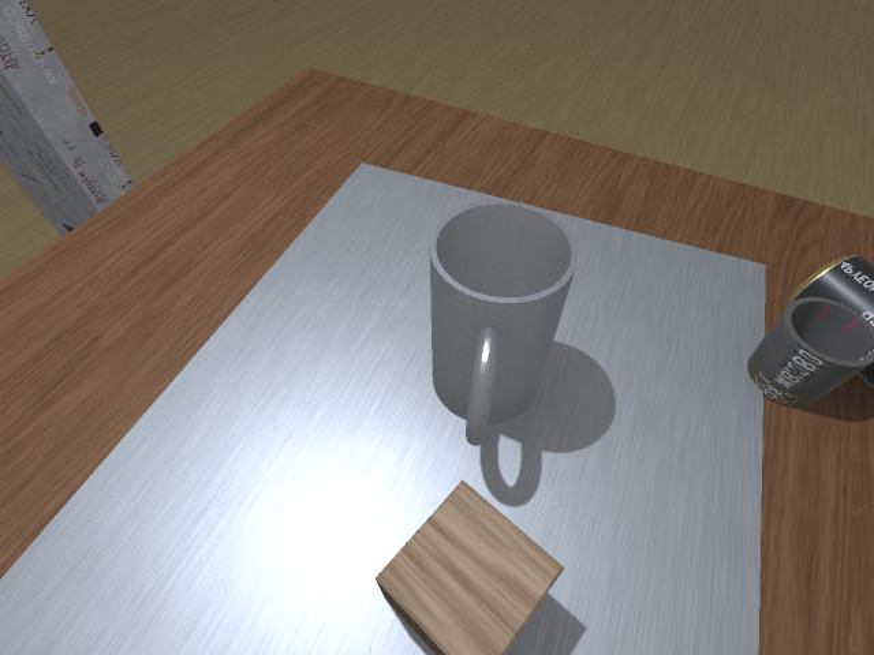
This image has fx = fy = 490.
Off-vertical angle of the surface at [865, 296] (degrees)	58
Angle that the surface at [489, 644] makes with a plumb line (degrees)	90
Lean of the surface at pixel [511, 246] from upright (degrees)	0
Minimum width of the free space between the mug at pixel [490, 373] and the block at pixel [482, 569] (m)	0.020
